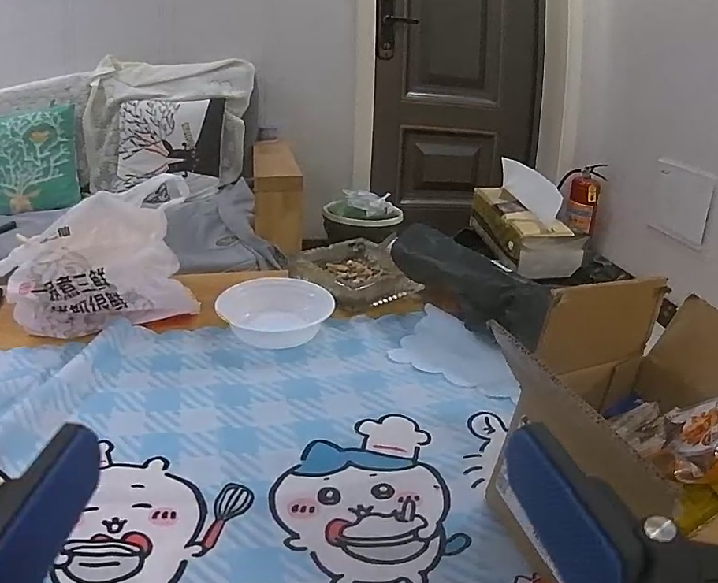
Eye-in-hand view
If you measured straight from the blue Chiikawa cloth @ (227, 383) to the point at (109, 243) with a ruler, what would you get?
(1) 0.35 metres (2) 0.21 metres (3) 0.12 metres (4) 0.07 metres
2
If you measured straight from the white plastic bag @ (93, 272) to the white bowl @ (274, 308) with a ruler, what would you get?
(1) 0.23 metres (2) 0.49 metres
1
If you measured straight from the orange packet @ (709, 423) to the point at (610, 240) with a ruler, what would you get?
(1) 4.19 metres (2) 8.87 metres (3) 1.98 metres (4) 0.94 metres
3
If you measured straight from the point at (621, 188) to the point at (191, 469) with a ruler, what would you get?
(1) 1.00 metres (2) 2.99 metres (3) 1.44 metres (4) 2.08 metres
4
